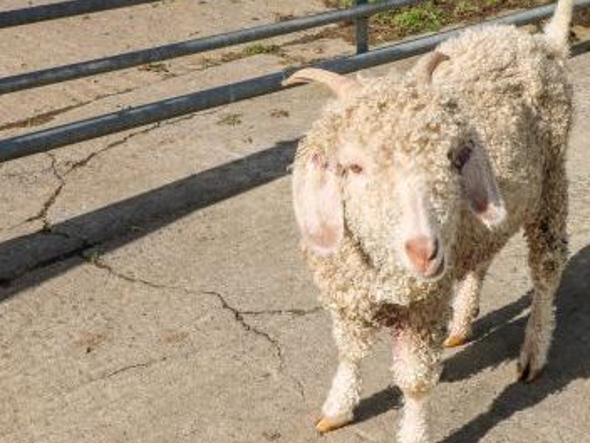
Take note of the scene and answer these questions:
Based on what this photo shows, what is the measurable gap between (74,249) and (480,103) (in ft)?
6.22

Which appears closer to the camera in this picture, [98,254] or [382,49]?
[98,254]

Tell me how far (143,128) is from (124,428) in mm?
2408

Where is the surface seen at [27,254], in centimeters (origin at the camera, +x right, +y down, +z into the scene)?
(-105, 13, 405)

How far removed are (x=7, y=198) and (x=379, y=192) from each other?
2575mm

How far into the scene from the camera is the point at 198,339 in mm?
3487

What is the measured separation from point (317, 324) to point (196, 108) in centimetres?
153

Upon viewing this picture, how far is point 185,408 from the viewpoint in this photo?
3.16 meters

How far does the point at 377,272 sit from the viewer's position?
2.55m

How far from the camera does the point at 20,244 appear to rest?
13.5ft

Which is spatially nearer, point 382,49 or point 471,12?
point 382,49

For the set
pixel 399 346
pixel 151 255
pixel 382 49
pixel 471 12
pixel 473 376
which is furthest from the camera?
pixel 471 12

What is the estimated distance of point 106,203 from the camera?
14.6 ft

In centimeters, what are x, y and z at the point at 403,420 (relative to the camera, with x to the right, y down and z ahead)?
(31, 58, 293)

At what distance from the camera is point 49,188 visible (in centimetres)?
460

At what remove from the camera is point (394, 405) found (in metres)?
3.14

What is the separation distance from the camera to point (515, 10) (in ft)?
22.8

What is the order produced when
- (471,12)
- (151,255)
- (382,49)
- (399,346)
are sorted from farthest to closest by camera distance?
(471,12) → (382,49) → (151,255) → (399,346)

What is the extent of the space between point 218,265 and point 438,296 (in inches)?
56.8

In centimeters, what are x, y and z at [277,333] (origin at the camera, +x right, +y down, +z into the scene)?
(-6, 39, 351)

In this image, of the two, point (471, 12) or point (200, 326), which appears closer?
point (200, 326)

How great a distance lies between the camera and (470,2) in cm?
715

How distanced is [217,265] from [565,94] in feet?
5.00
